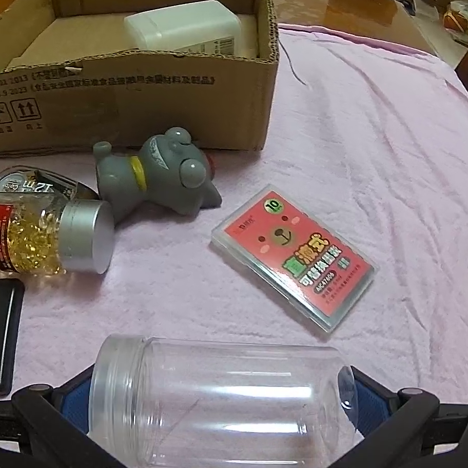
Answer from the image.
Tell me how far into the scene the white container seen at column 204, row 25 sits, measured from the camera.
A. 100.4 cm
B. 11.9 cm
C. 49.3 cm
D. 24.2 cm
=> D
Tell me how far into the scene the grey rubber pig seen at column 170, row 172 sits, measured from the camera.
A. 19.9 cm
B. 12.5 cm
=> A
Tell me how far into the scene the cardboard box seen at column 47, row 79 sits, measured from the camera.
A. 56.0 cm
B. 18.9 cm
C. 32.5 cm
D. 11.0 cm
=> B
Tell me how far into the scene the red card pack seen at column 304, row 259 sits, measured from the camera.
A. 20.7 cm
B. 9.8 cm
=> A
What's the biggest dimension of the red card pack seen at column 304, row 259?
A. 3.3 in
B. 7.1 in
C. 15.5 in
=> A
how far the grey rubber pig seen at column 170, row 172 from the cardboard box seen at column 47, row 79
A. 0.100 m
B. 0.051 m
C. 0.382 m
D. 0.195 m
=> A
